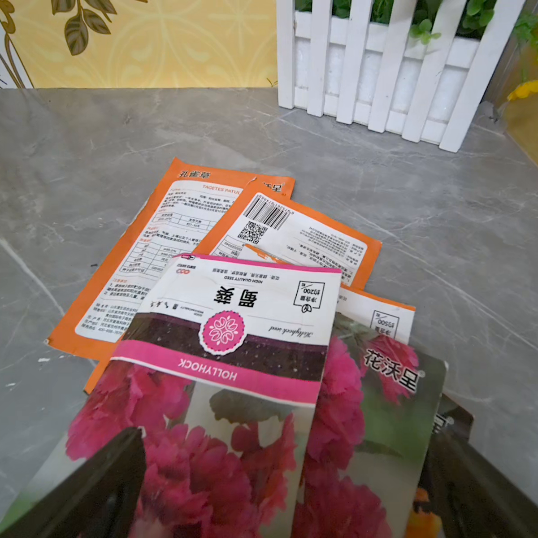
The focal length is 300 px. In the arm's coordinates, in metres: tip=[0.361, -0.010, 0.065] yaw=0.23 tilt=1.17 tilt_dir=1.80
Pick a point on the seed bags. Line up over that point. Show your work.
Seed bags: pixel (228, 317)
Spot straight below the gripper: (280, 462)
Gap right in the image ≈ -0.029 m
Gap up in the image ≈ 0.066 m
Image right, in the arm's axes = (cos(yaw), sin(yaw)) = (cos(0.23), sin(0.23)) = (0.974, 0.228)
Image up, in the arm's axes = (-sin(yaw), cos(yaw)) = (-0.228, 0.974)
Move = gap right * image right + gap up * image up = -0.029 * (0.974, 0.228) + 0.066 * (-0.228, 0.974) = (-0.043, 0.058) m
New position = tip + move = (0.361, -0.010) + (-0.043, 0.058) = (0.318, 0.048) m
Distance to move = sqrt((-0.043)^2 + 0.058^2) = 0.072 m
Lined up already (within 0.02 m)? 0.072 >= 0.02, so no
